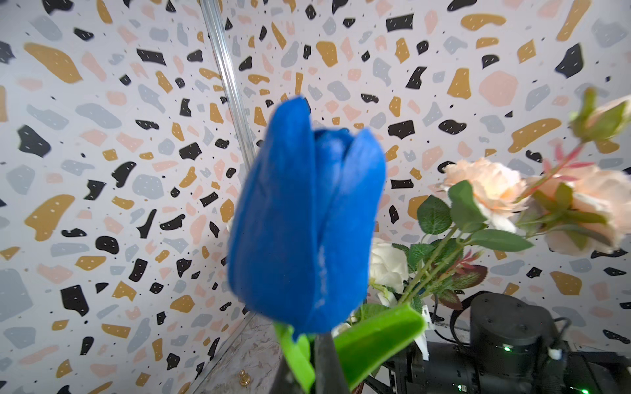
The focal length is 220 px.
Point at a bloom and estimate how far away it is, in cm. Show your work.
Location: (498, 185)
Edges: (477, 206), (497, 162)
Apparent size = √((497 − 477)² + (206 − 162)²) = 48 px
True size ≈ 4.2 cm
Distance = focal length × true size ÷ apparent size = 220 × 4.2 ÷ 48 = 19.2 cm
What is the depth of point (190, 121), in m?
0.56
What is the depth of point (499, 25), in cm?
37.4
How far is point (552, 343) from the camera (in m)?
0.20
